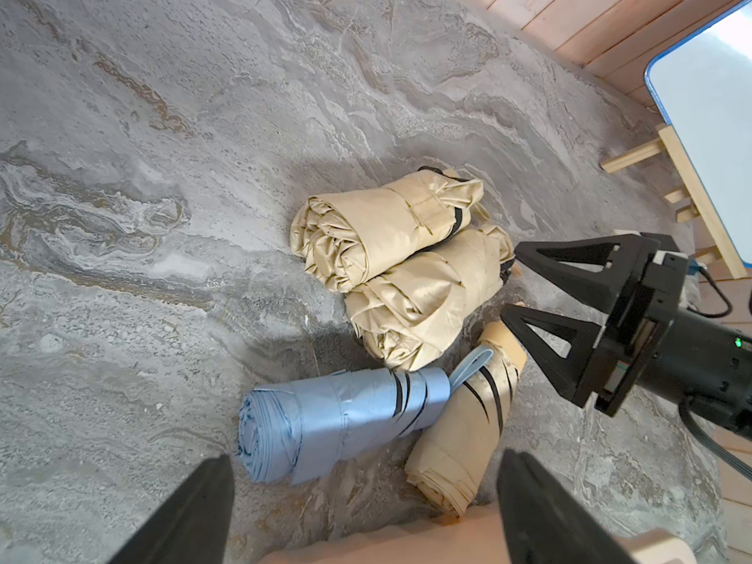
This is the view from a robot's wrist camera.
### How far must the end effector move forward until its tips are level with the beige umbrella at <355, 232>? Reply in plain English.
The approach-axis offset between the TCP and the beige umbrella at <355, 232> is 0.173 m.

### Relative to my fingertips, how far to the side is the beige umbrella at <355, 232>? Reply in plain English.
Compared with the fingertips, the beige umbrella at <355, 232> sits off to the side by 0.007 m left.

